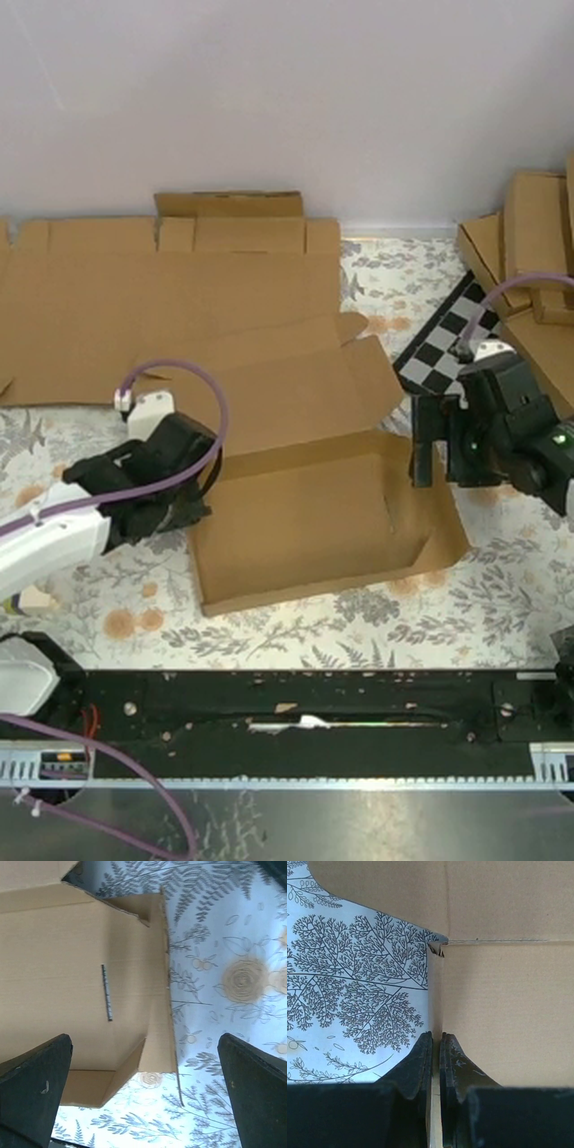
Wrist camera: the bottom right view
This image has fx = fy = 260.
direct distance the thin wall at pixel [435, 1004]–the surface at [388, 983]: 0.038m
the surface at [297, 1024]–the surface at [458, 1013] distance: 0.119m
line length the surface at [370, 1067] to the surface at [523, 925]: 0.156m
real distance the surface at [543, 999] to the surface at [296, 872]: 0.194m
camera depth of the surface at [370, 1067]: 0.207m
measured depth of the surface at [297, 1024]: 0.194m
